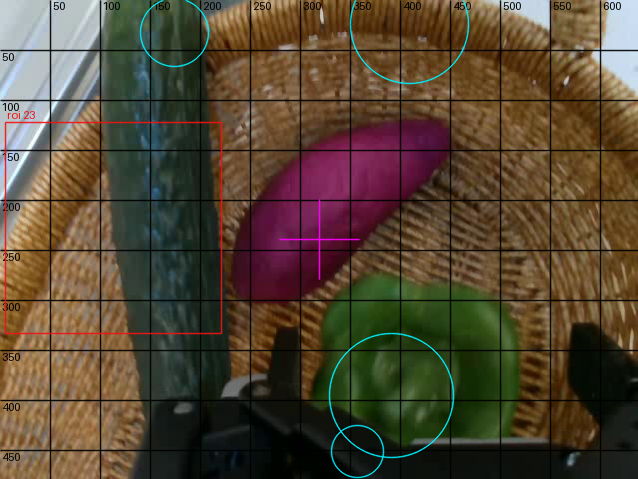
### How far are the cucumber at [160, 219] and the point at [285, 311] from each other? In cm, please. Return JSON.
{"answer_cm": 8.9}

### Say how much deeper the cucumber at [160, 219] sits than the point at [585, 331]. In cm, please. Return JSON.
{"answer_cm": 5.0}

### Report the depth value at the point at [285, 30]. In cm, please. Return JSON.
{"answer_cm": 24.8}

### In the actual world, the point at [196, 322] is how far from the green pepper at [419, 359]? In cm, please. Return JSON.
{"answer_cm": 8.4}

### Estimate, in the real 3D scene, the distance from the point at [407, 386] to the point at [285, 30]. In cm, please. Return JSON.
{"answer_cm": 15.0}

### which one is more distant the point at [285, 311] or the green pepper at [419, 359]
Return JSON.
{"answer": "point at [285, 311]"}

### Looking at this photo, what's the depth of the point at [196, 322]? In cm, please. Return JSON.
{"answer_cm": 22.3}

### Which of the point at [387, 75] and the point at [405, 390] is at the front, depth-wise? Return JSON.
{"answer": "point at [405, 390]"}

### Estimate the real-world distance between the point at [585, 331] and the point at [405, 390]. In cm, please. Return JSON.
{"answer_cm": 5.5}

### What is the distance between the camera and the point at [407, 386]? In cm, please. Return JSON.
{"answer_cm": 18.7}

